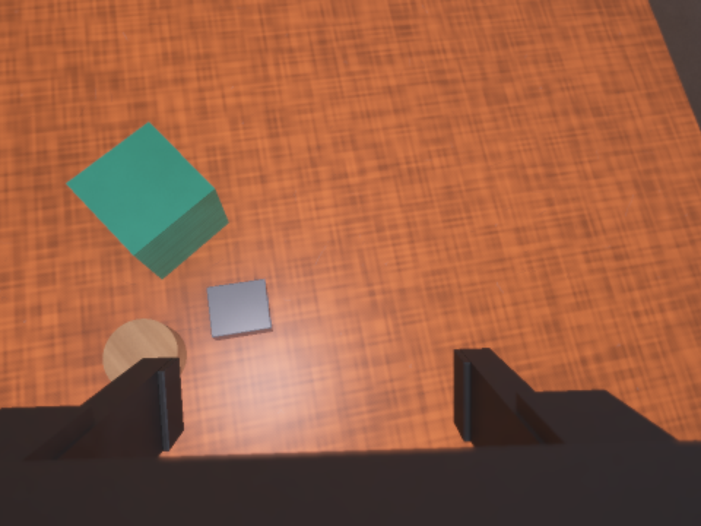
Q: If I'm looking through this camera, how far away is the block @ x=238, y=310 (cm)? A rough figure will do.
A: 26 centimetres from the camera.
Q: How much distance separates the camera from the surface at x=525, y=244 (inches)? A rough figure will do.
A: The surface at x=525, y=244 sits about 12 inches away.
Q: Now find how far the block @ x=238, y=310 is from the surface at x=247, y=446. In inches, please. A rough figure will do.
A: roughly 3 inches
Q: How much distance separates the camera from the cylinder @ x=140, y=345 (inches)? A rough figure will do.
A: 10 inches, roughly.
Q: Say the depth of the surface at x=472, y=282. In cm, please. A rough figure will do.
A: Depth: 30 centimetres.
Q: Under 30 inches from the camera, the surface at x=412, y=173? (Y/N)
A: Y
